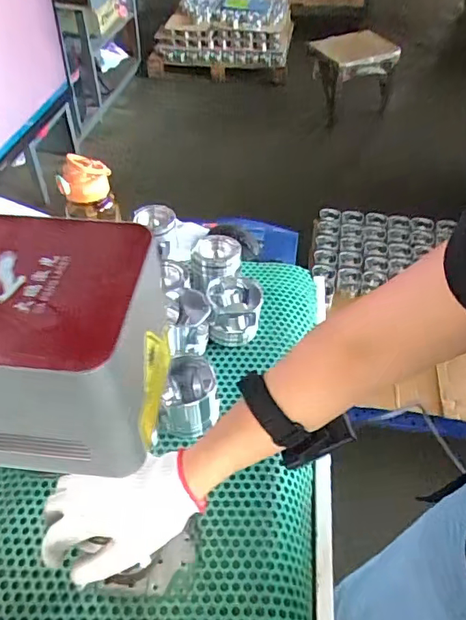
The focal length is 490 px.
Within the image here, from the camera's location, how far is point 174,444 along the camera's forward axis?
0.607 meters

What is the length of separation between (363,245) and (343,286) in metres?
0.221

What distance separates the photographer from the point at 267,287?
0.795 meters

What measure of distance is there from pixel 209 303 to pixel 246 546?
0.307 meters

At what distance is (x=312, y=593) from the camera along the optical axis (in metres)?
0.526

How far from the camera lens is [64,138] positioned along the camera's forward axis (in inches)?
92.47

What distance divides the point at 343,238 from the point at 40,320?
1.601m

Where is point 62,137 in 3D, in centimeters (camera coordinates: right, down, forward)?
(-81.0, -82.2, 233.7)

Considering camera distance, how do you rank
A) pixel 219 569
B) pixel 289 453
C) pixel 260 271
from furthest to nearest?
pixel 260 271, pixel 219 569, pixel 289 453

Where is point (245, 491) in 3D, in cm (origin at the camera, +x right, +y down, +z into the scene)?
(1.4, 20.6, 55.8)

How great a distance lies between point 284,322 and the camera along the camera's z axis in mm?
756

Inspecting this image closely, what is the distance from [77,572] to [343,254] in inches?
55.30

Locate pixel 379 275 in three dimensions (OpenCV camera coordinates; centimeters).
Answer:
(46.9, -11.2, 157.9)

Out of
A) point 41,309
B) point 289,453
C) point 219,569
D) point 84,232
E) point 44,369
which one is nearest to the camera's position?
point 44,369

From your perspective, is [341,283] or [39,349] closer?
[39,349]

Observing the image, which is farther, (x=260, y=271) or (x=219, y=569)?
(x=260, y=271)

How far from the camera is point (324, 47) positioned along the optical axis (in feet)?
7.985

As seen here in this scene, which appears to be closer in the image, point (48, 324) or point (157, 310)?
point (48, 324)

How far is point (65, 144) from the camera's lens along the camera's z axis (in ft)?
7.841

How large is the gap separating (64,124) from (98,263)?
2.357 metres

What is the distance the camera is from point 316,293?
0.857 meters

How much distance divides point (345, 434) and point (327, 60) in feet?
8.205

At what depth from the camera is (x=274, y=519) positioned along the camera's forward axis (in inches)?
21.33
